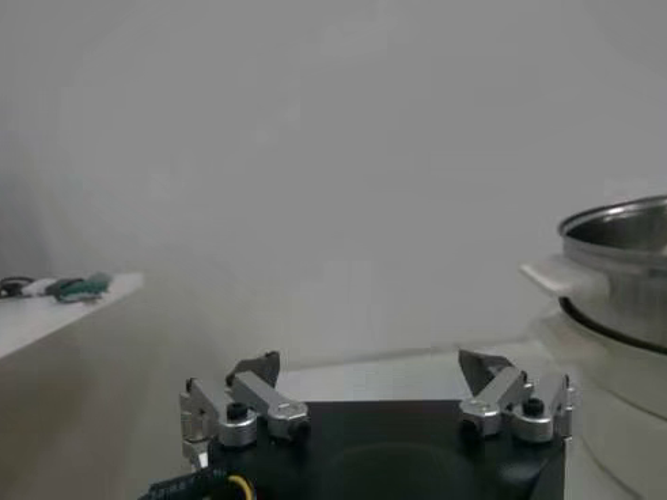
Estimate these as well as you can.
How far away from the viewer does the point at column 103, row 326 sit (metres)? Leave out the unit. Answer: 0.77
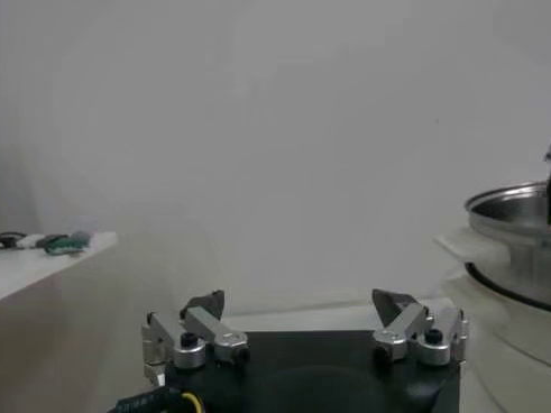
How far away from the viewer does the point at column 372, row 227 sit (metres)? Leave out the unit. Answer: 0.68
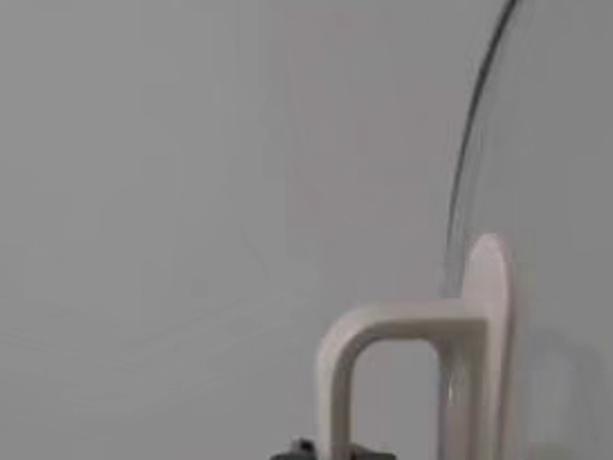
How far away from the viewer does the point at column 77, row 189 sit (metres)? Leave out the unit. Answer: 0.62
